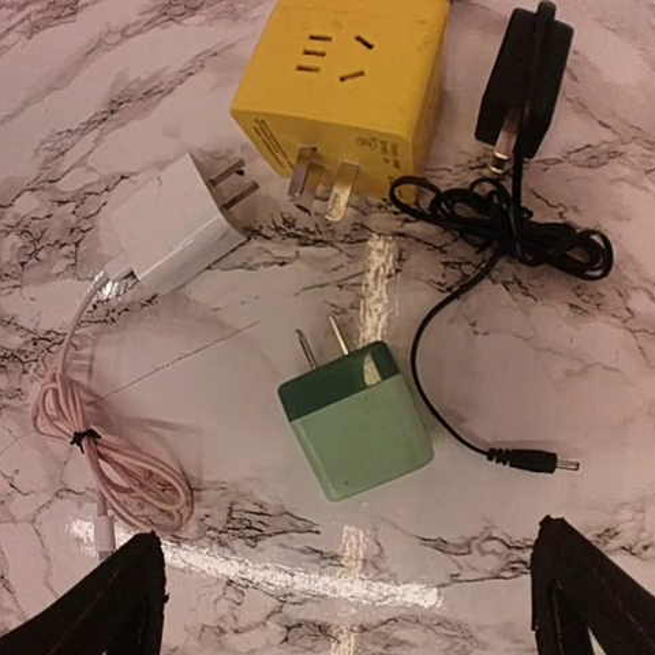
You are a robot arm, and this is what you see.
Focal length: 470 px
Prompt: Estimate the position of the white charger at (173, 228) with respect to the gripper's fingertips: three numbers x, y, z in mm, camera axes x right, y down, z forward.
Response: [-62, -88, 74]

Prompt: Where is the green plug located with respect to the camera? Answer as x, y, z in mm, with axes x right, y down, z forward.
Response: [5, 29, 151]

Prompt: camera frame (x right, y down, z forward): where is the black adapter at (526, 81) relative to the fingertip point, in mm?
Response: [65, -137, 48]

